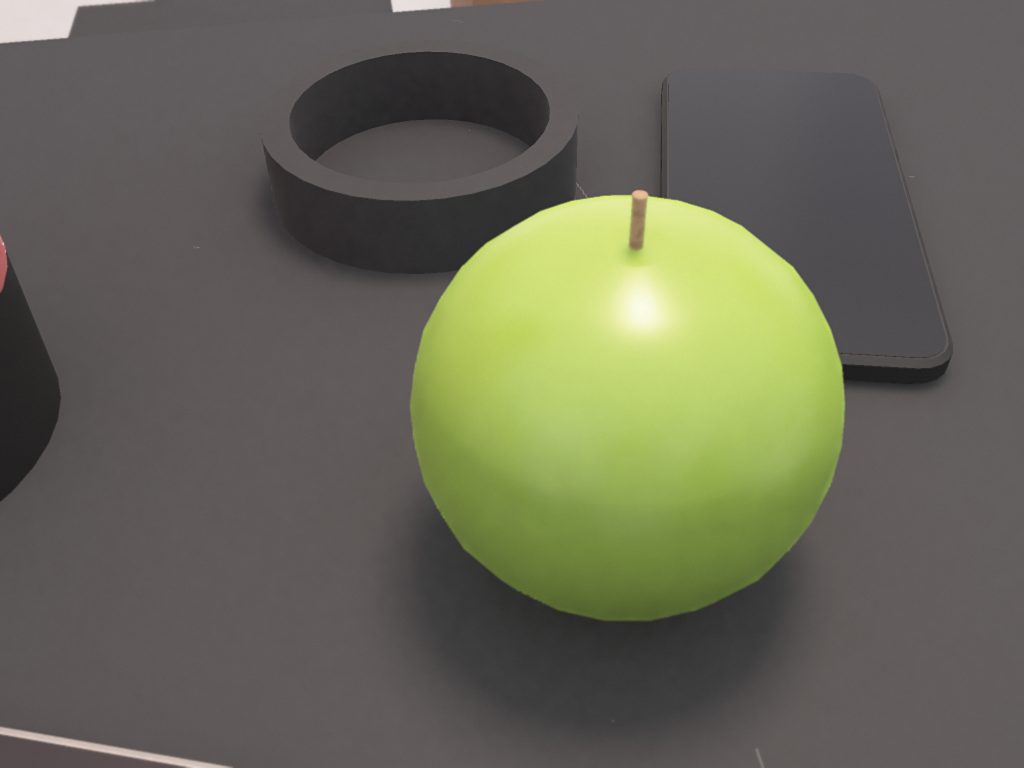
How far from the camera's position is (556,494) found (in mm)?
173

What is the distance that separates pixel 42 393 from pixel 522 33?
23.4 cm

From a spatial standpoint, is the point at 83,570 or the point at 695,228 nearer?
the point at 695,228

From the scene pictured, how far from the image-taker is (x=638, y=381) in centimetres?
16.9

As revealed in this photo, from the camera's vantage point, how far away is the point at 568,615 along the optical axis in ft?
0.717

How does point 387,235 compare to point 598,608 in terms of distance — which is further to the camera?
point 387,235

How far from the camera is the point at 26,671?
0.211 meters

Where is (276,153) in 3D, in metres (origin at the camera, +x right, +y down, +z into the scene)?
(-0.065, -0.064, 0.302)

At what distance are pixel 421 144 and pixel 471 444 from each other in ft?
0.632

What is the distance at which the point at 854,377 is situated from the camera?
0.265 metres

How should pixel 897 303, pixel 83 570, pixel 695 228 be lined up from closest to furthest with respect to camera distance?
pixel 695 228 < pixel 83 570 < pixel 897 303

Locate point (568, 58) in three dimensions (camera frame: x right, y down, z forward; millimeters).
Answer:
(20, -117, 393)

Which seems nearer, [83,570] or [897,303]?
[83,570]

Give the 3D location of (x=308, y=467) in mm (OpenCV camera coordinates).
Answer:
(-46, 19, 249)

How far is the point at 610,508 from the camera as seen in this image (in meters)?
0.172

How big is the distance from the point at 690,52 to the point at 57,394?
25.0 cm

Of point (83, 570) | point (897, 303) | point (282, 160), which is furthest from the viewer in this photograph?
point (282, 160)

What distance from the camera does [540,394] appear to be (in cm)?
17.3

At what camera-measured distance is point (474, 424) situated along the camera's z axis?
0.589 ft

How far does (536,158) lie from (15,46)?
0.228 metres

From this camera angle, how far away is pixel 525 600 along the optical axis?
0.221 meters

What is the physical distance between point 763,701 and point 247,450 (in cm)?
12.7

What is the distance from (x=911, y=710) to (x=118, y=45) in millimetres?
353
